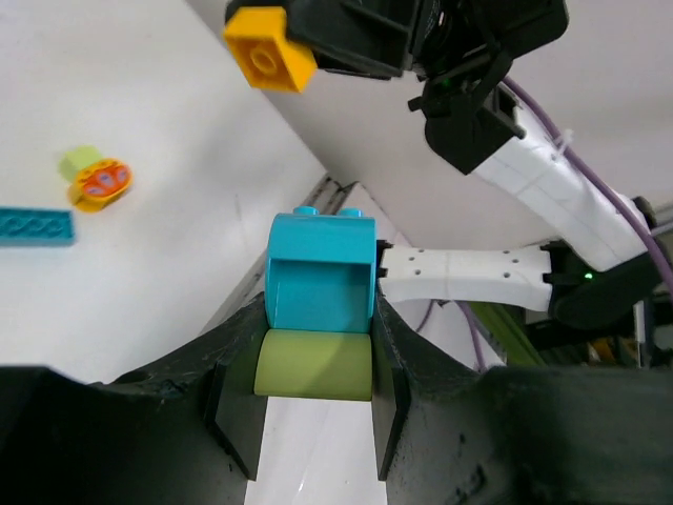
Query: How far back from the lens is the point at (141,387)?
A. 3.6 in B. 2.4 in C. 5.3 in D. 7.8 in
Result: B
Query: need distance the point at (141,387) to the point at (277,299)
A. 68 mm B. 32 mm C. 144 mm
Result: A
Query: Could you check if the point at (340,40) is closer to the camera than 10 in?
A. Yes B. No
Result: A
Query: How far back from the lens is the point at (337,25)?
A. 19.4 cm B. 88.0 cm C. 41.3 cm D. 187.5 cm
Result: A
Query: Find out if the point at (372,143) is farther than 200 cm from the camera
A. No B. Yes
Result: A
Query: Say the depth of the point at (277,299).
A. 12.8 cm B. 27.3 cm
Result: A
